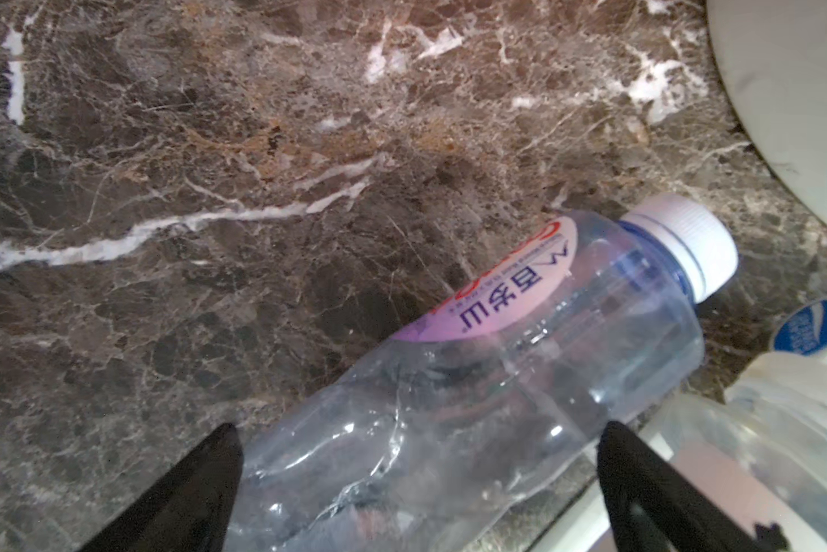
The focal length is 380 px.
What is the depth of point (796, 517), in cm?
8.7
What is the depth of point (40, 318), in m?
0.143
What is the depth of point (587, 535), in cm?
12.5
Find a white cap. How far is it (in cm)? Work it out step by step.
Location: (677, 221)
Opposite edges: (670, 253), (712, 214)
Size in pixels = √((712 - 670)² + (253 - 214)²) = 57 px
Physical size ≈ 1.8 cm
Distance from the camera = focal length × physical size / size in pixels = 380 × 1.8 / 57 = 12.0 cm
